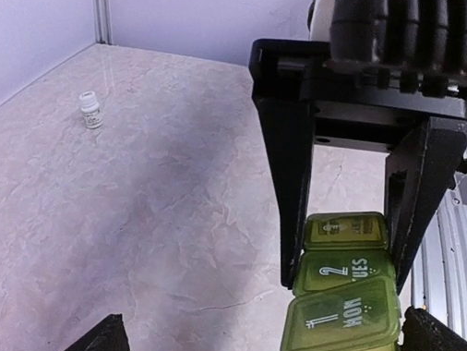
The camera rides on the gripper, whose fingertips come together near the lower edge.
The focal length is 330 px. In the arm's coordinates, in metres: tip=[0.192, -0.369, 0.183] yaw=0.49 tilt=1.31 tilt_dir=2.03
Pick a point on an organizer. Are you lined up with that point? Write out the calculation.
Organizer: at (342, 320)
Going straight down, the gripper lands: below the picture
Error right in the picture ~ 0.027 m
Error up in the picture ~ 0.007 m
Picture right, in the arm's axes = (cos(yaw), sin(yaw)) = (cos(0.49), sin(0.49)) = (0.882, 0.471)
Picture up, in the arm's axes = (-sin(yaw), cos(yaw)) = (-0.471, 0.882)
Move = error right * picture right + error up * picture up = 0.027 * (0.882, 0.471) + 0.007 * (-0.471, 0.882) = (0.021, 0.019) m
New position = tip + move = (0.192, -0.369) + (0.021, 0.019) = (0.213, -0.350) m
Length of the move = sqrt(0.021**2 + 0.019**2) = 0.028 m
Lined up (within 0.02 m)? 0.028 >= 0.02, so no
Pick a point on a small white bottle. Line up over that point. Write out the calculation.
Small white bottle: at (90, 109)
Going straight down, the gripper lands: below the picture
Error right in the picture ~ -0.234 m
Error up in the picture ~ 0.341 m
Picture right, in the arm's axes = (cos(yaw), sin(yaw)) = (cos(0.49), sin(0.49)) = (0.882, 0.471)
Picture up, in the arm's axes = (-sin(yaw), cos(yaw)) = (-0.471, 0.882)
Move = error right * picture right + error up * picture up = -0.234 * (0.882, 0.471) + 0.341 * (-0.471, 0.882) = (-0.367, 0.191) m
New position = tip + move = (0.192, -0.369) + (-0.367, 0.191) = (-0.175, -0.178) m
Length of the move = sqrt((-0.367)**2 + 0.191**2) = 0.414 m
Lined up already (within 0.02 m)? 0.414 >= 0.02, so no
